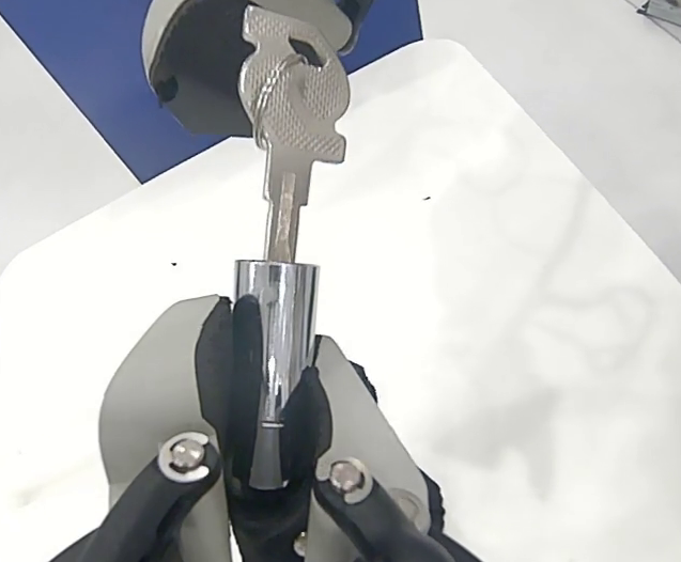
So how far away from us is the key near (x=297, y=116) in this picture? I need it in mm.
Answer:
Around 117 mm.
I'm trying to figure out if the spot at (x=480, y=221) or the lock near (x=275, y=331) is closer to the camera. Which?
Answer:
The lock near (x=275, y=331).
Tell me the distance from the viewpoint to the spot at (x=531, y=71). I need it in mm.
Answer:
Around 1394 mm.
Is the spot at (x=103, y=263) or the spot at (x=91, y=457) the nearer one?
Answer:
The spot at (x=91, y=457).
